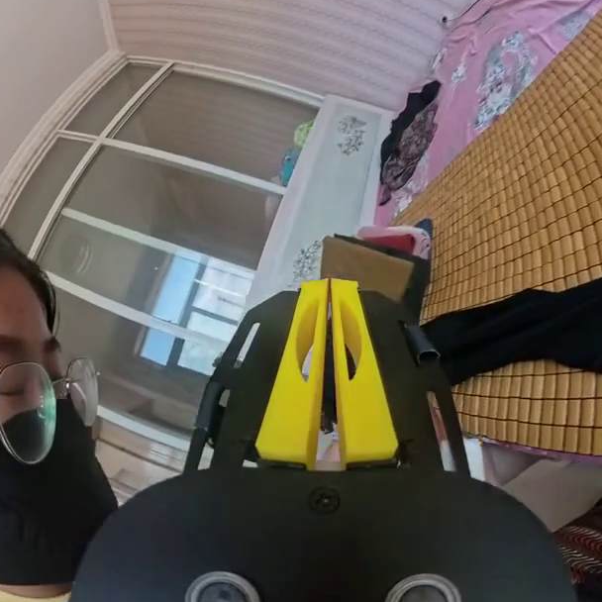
- So how far away from us is the spot at (522,398) in this picture? No need to be exact.
- ~36 cm.
- how far apart the spot at (230,284) and the spot at (426,239)
No need to be exact.
- ~105 cm.
- Can you tell how far the spot at (212,100) is from the camera? No need to be exact.
- ~164 cm.
- Along the viewing direction, how far away is the spot at (426,239)? No need to be exact.
- ~76 cm.
- So how far away from us is the spot at (172,298) in this picture? No need to be exact.
- ~141 cm.
- depth of the spot at (290,178)
No need to be exact.
- ~153 cm.
